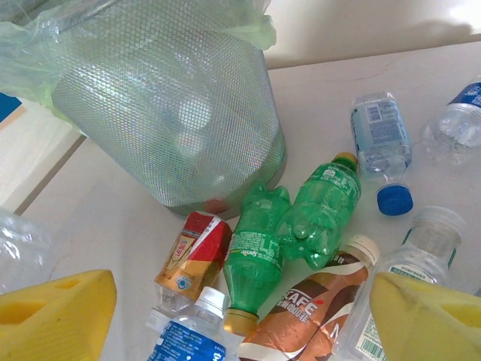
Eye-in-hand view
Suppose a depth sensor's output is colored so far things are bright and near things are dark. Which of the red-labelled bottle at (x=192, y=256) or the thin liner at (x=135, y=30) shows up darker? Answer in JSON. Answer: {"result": "the thin liner"}
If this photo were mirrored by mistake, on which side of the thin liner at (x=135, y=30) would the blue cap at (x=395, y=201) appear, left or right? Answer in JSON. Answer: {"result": "left"}
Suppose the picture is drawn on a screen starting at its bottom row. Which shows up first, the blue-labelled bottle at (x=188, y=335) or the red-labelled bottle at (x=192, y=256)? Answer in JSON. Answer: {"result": "the blue-labelled bottle"}
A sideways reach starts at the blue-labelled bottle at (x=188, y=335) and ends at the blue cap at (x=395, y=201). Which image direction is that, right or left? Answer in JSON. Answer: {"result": "right"}
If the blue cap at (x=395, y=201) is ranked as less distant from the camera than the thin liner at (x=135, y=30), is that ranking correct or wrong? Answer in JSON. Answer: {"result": "wrong"}
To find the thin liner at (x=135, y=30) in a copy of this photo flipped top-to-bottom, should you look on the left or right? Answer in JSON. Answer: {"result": "left"}
